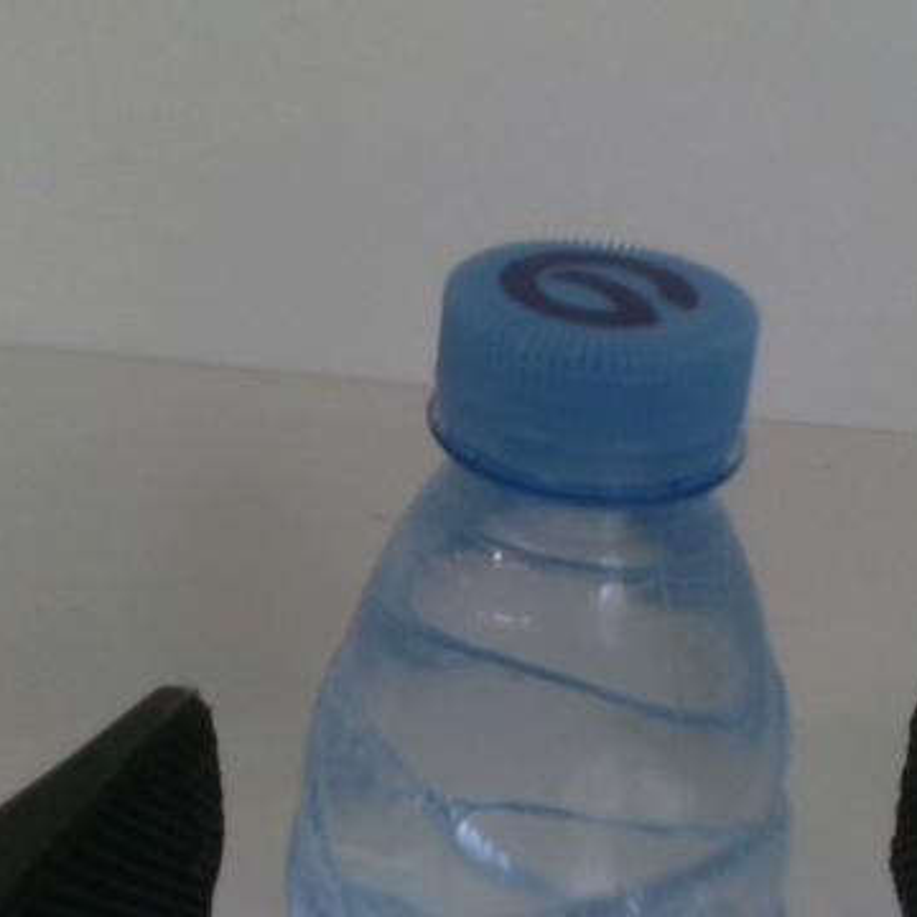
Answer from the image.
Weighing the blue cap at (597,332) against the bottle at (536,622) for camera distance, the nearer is the bottle.
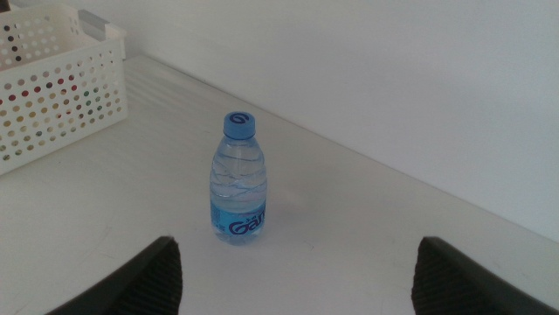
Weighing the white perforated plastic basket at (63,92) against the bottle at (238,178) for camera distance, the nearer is the bottle.
